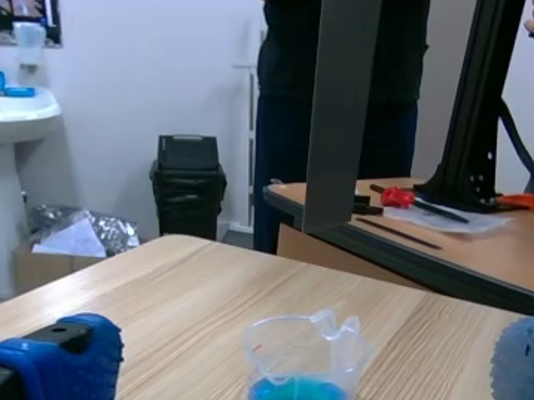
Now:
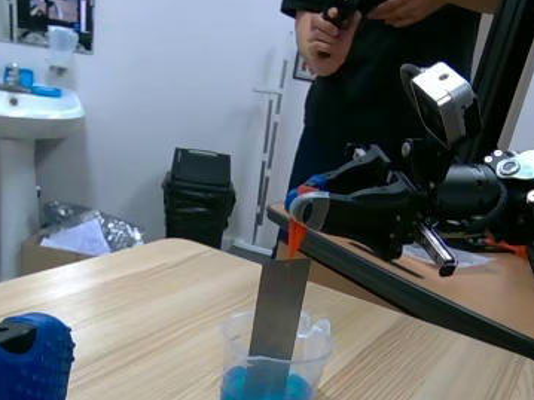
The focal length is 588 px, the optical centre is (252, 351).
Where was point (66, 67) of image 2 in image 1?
[36, 64]
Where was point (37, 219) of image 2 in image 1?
[26, 225]
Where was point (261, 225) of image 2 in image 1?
[254, 205]
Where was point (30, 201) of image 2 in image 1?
[17, 207]
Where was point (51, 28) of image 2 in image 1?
[17, 26]
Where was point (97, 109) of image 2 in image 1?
[73, 104]
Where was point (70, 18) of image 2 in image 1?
[35, 13]
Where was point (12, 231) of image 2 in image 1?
[2, 240]
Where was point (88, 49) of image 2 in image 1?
[57, 43]
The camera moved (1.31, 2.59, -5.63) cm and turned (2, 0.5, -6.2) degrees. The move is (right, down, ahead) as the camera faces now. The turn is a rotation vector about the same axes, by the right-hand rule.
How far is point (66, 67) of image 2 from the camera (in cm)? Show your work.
Match in image 1: (36, 64)
Lens distortion: small
With the camera's turn undone = (36, 64) rotated by (-2, -0.5, 6.2) degrees = (65, 67)
Parallax in x = 65 - 66 = -1 px, too small to triangulate
Estimated depth: about 255.9 cm
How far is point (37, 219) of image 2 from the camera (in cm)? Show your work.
Match in image 1: (26, 225)
Lens distortion: small
With the camera's turn undone = (26, 225) rotated by (-2, -0.5, 6.2) degrees = (36, 222)
Parallax in y = 222 - 219 = 3 px, too small to triangulate
Estimated depth: about 252.0 cm
